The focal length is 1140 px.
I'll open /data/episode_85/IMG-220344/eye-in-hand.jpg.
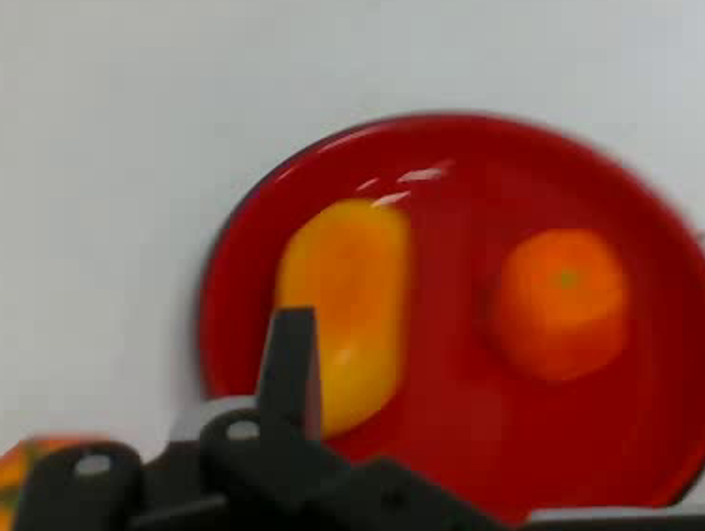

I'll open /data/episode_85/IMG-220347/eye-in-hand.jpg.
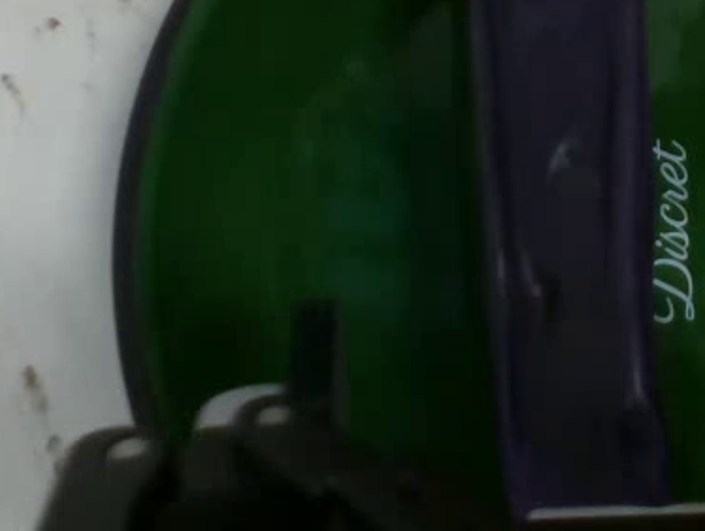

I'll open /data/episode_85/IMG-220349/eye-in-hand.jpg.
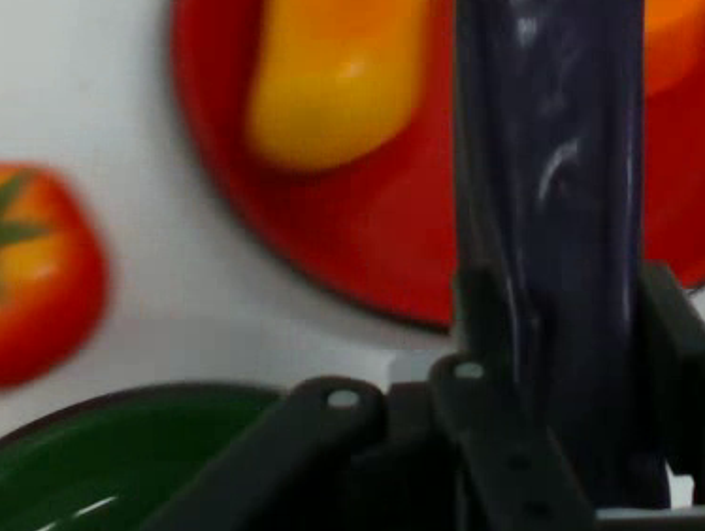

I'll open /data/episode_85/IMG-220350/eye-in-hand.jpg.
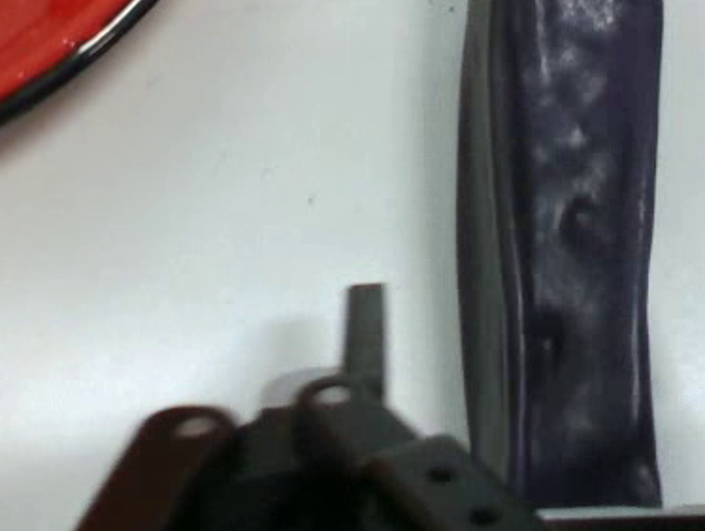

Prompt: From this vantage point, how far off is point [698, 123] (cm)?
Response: It's 24.9 centimeters away.

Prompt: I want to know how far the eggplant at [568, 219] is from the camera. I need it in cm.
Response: Roughly 20.9 centimeters from the viewpoint.

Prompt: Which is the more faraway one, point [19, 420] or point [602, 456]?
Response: point [19, 420]

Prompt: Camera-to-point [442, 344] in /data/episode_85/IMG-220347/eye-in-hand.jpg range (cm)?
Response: Approximately 23.2 centimeters.

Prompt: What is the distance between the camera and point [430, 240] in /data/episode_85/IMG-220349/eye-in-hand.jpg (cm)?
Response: Roughly 41.6 centimeters.

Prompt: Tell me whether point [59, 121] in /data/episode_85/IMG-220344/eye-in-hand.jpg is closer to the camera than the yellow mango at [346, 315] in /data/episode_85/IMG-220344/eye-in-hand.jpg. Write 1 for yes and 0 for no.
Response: 0

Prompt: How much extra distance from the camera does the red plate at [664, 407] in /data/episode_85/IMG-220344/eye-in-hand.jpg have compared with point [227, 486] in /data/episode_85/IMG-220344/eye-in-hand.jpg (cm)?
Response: Looks like 38.7 centimeters.

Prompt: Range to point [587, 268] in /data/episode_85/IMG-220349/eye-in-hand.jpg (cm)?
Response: 17.4 centimeters or so.

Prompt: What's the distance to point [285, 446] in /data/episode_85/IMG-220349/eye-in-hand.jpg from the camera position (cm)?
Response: Depth: 13.6 centimeters.

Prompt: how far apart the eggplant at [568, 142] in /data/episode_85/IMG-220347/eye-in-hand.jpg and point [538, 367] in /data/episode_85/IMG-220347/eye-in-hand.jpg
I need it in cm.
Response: Estimated: 4.1 centimeters.

